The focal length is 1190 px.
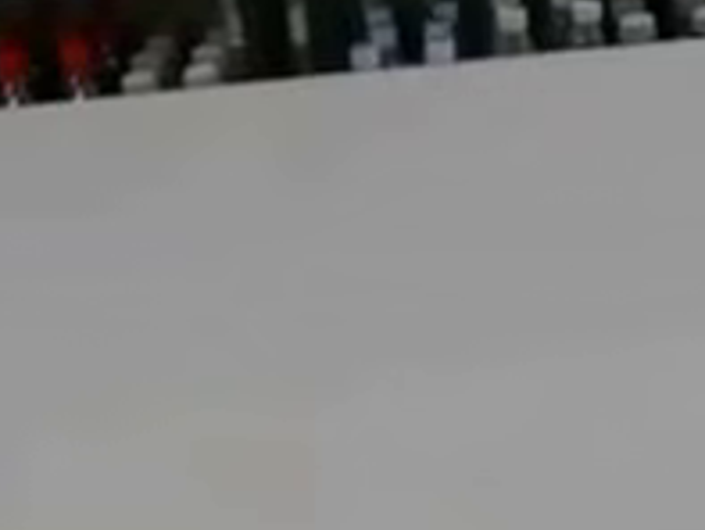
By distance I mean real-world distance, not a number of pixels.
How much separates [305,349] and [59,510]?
93 millimetres

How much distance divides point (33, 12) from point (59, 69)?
0.518ft

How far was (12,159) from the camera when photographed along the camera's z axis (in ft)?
1.799

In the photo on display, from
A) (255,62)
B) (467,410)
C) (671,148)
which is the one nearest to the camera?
(467,410)

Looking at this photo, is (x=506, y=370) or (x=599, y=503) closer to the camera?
(x=599, y=503)

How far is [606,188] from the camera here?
17.48 inches

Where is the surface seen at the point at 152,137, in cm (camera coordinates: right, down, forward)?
(-8.9, -5.6, 54.9)

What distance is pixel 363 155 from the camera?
0.501 metres

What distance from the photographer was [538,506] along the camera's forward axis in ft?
0.957

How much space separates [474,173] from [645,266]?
10.3 centimetres

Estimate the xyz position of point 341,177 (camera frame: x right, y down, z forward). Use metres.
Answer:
(-0.003, -0.034, 0.485)

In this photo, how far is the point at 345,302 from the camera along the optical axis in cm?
39.6

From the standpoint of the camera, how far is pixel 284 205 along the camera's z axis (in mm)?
468

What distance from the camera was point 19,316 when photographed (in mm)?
416

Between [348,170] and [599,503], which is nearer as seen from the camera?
[599,503]

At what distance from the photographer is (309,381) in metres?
0.357

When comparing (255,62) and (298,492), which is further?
(255,62)

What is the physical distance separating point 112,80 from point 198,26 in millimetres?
173

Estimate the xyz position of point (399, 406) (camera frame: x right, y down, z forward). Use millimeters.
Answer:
(14, 41, 339)

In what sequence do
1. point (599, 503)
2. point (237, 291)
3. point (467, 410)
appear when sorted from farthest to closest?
point (237, 291)
point (467, 410)
point (599, 503)

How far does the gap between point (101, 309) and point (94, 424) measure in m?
0.069

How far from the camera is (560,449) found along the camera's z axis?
12.25 inches

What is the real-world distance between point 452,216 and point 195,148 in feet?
0.476
